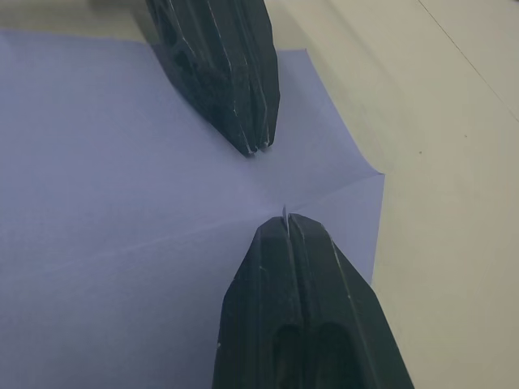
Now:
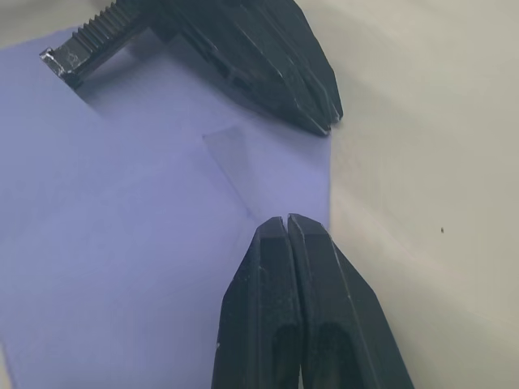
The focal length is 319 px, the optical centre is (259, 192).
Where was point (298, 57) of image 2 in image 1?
moved
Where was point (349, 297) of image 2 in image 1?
on the gripper
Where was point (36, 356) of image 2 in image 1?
out of view
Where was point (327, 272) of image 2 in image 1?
on the gripper
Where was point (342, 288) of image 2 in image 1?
on the gripper
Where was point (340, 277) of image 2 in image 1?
on the gripper
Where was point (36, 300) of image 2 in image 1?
out of view
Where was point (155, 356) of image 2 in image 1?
out of view
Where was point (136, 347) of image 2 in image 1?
out of view
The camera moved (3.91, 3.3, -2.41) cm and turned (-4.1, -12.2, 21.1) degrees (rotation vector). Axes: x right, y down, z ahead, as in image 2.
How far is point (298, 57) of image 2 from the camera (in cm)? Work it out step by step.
In image 1: it moved, so can't triangulate
Estimated depth ~ 10.5 cm
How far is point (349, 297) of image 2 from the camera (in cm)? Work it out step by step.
In image 1: it moves with the camera, so can't triangulate
Estimated depth ~ 6.2 cm
